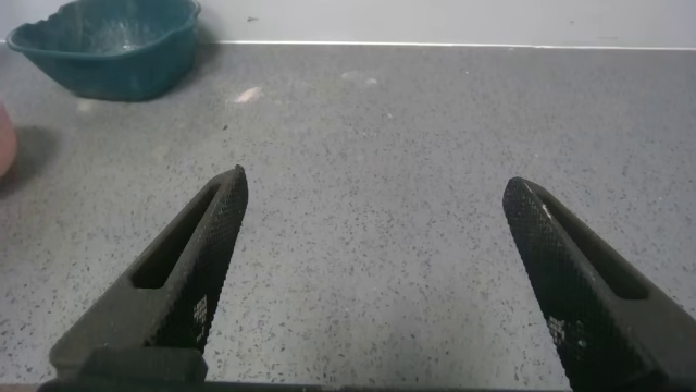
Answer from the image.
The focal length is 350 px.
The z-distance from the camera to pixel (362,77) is 20.7 in.
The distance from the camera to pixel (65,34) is 20.0 in.
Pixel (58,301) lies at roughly 10.9 in from the camera.
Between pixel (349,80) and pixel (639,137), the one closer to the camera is pixel (639,137).
